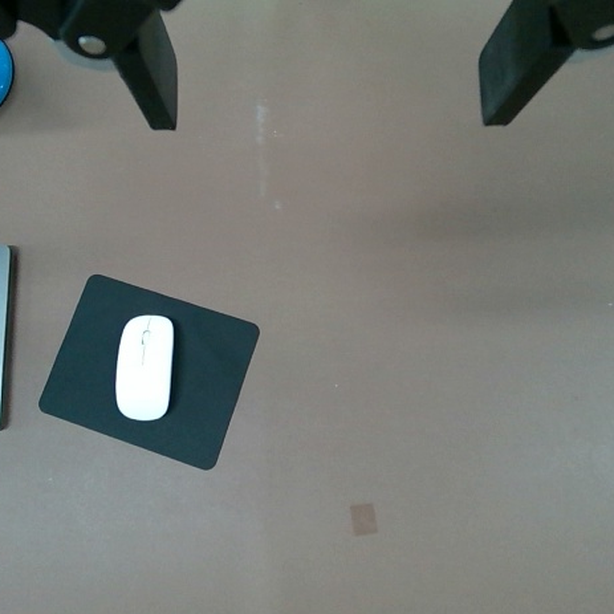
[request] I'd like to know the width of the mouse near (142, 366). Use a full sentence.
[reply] Side to side, the width of the mouse near (142, 366) is about 6.1 cm.
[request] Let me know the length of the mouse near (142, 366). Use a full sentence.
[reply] Measured end to end, the mouse near (142, 366) is approximately 11.2 cm.
